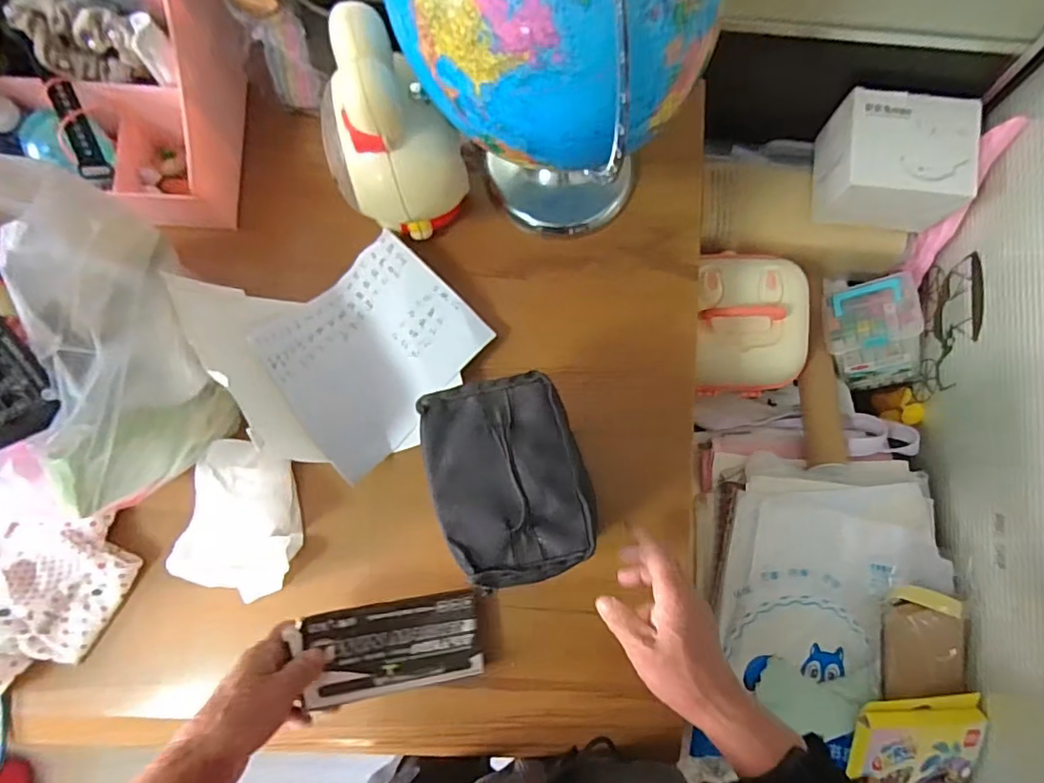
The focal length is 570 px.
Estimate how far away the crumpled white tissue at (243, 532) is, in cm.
51.3
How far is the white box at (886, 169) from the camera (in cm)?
68.2
